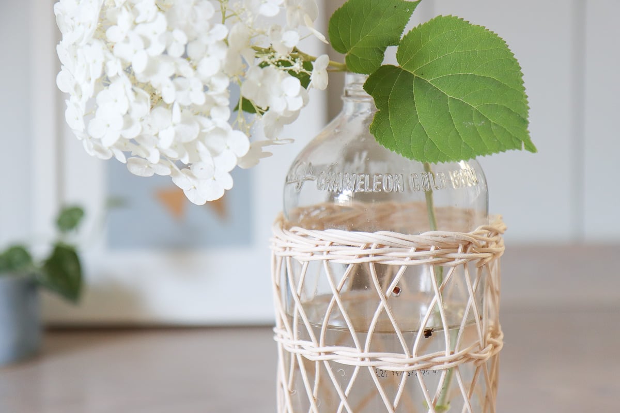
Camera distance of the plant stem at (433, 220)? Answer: Its depth is about 444 mm.
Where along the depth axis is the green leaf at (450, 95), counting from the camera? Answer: 407 mm or so.
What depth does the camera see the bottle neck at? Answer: 467 mm from the camera.
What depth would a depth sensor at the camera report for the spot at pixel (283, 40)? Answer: Close to 387 mm.
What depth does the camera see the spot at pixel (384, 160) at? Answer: The spot at pixel (384, 160) sits about 453 mm away.
